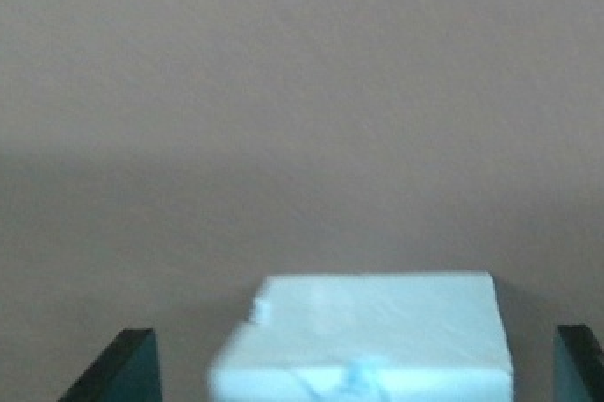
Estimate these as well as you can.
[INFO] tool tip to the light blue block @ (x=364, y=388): 2.4 centimetres
